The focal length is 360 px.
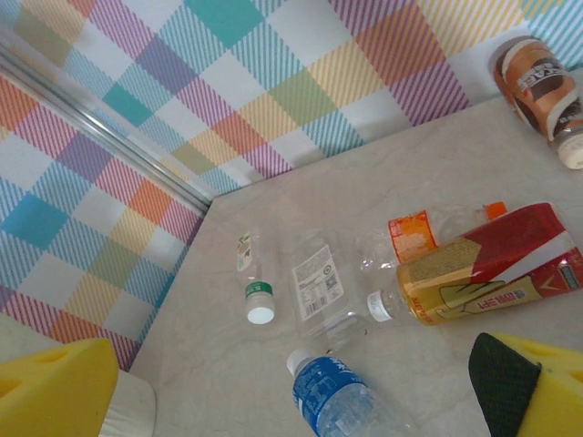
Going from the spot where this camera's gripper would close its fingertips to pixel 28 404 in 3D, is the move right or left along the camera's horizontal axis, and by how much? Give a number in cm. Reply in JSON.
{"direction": "left", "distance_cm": 4.9}

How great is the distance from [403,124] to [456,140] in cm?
11.2

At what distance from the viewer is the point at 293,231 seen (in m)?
0.610

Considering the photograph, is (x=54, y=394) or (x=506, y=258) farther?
(x=506, y=258)

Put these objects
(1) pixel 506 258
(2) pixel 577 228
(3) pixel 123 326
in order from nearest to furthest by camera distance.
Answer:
(1) pixel 506 258 → (2) pixel 577 228 → (3) pixel 123 326

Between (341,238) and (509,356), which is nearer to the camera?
(509,356)

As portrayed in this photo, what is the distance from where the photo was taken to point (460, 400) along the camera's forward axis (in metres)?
0.302

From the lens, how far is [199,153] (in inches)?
31.66

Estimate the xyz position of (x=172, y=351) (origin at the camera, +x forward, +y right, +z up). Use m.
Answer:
(0.657, -0.211, -0.244)

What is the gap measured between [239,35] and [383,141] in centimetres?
27.5

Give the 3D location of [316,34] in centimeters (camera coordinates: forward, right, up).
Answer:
(48.7, 4.0, 25.4)

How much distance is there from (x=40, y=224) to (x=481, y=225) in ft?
2.563

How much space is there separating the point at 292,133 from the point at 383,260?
35.4cm

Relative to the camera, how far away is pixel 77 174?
782mm

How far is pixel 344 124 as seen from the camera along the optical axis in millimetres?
604

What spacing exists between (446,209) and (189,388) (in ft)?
1.522

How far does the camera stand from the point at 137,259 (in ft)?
2.763

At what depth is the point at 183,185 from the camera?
3.051 ft

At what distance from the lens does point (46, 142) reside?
74.7 centimetres

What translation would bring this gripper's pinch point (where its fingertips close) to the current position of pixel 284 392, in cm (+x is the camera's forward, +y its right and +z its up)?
(33.8, -0.5, -17.5)

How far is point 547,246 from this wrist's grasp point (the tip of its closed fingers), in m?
0.256

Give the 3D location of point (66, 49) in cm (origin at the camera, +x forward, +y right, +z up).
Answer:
(65.8, -41.0, 31.6)

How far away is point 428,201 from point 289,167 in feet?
1.163

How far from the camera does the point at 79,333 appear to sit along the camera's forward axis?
28.79 inches

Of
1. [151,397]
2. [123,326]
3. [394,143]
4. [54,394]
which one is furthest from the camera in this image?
[123,326]

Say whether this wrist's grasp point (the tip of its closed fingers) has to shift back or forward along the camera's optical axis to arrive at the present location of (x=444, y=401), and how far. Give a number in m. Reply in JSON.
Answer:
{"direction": "forward", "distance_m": 0.217}
